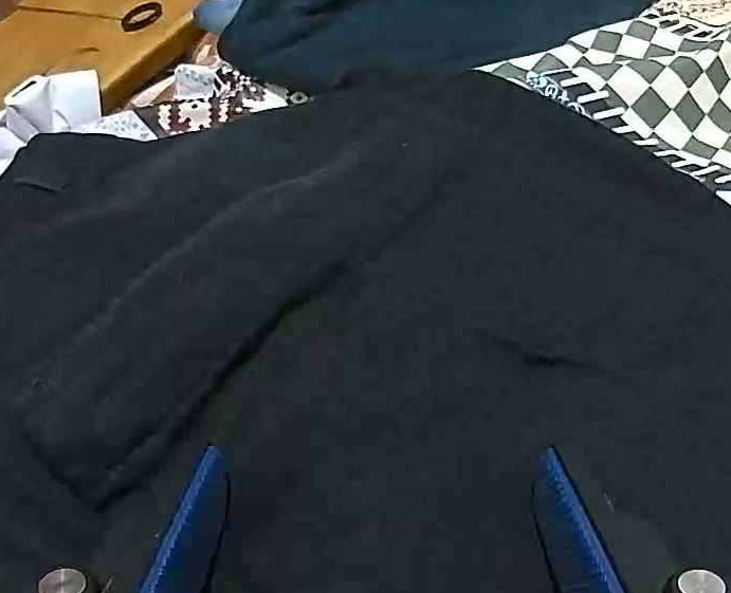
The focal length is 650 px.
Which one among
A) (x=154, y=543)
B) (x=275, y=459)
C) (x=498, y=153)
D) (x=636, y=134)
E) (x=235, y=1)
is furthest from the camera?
(x=235, y=1)

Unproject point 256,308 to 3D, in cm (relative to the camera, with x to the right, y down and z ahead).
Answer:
(-2.6, 0.3, 15.4)

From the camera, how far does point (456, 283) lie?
162mm

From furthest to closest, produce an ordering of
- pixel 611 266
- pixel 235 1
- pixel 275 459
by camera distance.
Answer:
pixel 235 1 > pixel 611 266 > pixel 275 459

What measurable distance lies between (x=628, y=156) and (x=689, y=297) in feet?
0.221

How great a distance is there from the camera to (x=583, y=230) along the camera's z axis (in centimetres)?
18.0

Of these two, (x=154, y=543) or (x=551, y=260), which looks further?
(x=551, y=260)

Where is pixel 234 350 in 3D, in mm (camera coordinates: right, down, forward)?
(-30, 12, 149)

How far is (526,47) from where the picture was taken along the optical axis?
1.249ft

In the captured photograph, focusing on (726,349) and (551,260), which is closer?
(726,349)

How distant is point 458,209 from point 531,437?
75 mm

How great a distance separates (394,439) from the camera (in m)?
0.130

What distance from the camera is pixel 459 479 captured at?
0.123 m

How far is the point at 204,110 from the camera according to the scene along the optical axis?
398 mm

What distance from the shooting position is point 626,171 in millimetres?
202

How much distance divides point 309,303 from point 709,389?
98 mm

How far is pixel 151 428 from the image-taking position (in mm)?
142

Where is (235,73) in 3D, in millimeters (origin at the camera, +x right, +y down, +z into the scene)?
(-91, -155, 432)

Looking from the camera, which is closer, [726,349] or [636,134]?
[726,349]

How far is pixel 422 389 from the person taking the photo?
139mm

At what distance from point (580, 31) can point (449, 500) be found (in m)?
0.367

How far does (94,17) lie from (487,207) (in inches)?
23.83

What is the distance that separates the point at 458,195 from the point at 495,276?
0.108 ft
